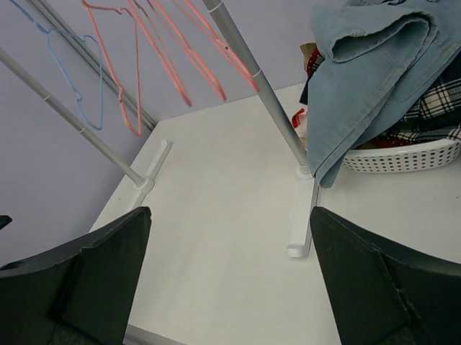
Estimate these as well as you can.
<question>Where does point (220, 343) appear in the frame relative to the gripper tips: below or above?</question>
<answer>below</answer>
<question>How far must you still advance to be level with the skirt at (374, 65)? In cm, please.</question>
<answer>29.3</answer>
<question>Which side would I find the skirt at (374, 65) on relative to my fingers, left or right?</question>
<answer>right</answer>
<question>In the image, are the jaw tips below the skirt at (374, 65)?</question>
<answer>yes</answer>
